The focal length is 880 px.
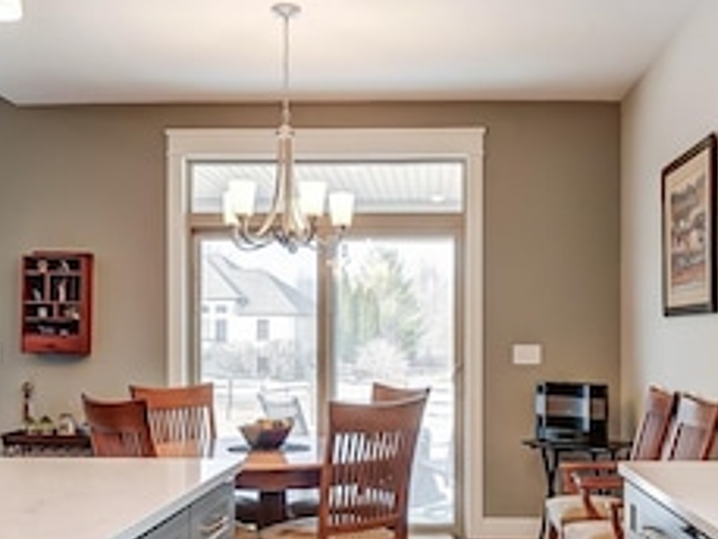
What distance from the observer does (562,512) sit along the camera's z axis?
3.61 meters

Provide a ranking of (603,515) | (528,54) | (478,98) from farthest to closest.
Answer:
(478,98) → (528,54) → (603,515)

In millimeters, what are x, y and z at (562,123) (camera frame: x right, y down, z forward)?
(1259, -868, 5298)

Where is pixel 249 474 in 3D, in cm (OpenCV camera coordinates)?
(-41, 81, 340)

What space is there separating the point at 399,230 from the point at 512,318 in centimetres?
87

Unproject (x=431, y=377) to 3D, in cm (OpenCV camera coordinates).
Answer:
(47, 68, 534)

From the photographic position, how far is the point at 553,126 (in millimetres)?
5301

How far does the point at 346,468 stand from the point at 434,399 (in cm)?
220

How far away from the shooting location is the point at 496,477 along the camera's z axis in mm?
5180

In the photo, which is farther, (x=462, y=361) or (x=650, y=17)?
(x=462, y=361)

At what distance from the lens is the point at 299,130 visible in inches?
211

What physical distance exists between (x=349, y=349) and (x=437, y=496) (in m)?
1.06

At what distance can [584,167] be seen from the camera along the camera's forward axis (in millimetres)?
5266

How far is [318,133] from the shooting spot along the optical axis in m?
5.34

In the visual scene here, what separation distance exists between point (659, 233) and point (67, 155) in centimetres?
357

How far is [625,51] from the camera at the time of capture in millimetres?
4348

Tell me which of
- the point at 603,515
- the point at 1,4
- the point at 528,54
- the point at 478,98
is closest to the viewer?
the point at 1,4

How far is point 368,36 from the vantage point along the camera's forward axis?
4.26 m

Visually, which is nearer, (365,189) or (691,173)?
(691,173)

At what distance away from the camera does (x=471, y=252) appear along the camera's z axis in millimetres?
5266

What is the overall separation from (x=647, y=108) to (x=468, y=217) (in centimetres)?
123

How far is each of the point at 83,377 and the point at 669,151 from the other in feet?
12.0

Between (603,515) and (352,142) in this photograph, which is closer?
(603,515)
